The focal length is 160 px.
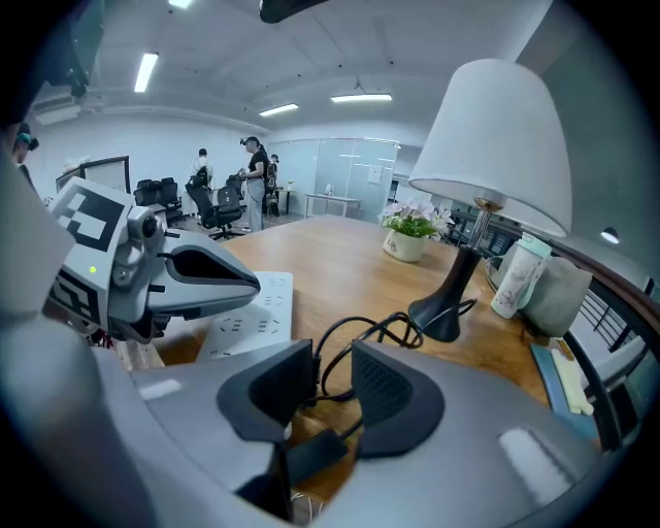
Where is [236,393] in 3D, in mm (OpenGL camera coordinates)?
(-32, -45, -39)

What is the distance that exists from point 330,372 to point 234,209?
2581 millimetres

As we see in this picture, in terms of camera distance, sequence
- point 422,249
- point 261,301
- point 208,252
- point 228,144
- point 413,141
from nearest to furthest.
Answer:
1. point 208,252
2. point 261,301
3. point 422,249
4. point 413,141
5. point 228,144

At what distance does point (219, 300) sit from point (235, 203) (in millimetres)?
2552

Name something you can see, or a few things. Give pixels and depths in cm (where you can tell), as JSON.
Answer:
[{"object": "power strip", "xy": [242, 316], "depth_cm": 16.1}, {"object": "cup", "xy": [517, 275]}]

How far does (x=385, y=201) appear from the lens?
385.8 cm

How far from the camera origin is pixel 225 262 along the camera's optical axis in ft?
0.468

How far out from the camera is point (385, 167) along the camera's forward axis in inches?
139.49

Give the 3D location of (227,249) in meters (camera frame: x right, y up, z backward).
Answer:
(-0.280, 0.039, -0.383)

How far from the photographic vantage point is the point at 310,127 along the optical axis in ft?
12.140

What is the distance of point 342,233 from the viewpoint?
63.2cm

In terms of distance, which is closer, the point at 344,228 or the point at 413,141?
the point at 344,228

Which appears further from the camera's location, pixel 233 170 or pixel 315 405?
pixel 233 170

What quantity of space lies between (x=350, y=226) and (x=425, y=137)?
4265mm

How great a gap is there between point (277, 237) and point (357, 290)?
33.9cm

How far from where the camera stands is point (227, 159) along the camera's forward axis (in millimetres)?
3618

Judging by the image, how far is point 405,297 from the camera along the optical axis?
0.284 metres

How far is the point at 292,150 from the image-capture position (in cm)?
411.3
